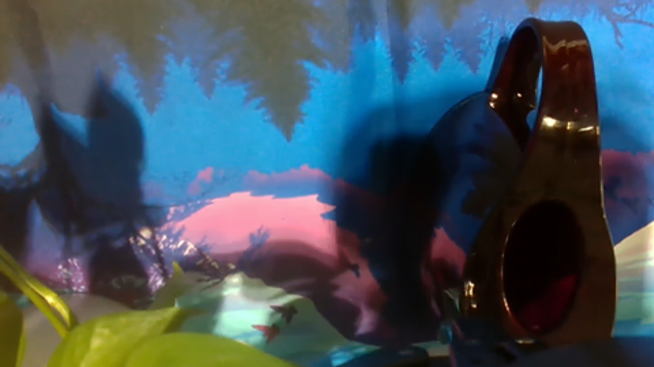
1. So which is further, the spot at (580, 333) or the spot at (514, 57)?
spot at (514, 57)
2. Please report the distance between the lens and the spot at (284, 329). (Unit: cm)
45.2
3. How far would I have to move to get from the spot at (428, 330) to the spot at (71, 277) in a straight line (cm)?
25.7
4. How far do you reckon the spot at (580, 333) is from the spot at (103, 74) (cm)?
32.5
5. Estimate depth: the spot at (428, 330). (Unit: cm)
44.6
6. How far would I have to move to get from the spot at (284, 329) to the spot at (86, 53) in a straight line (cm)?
22.9
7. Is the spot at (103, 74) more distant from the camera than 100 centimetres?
No.
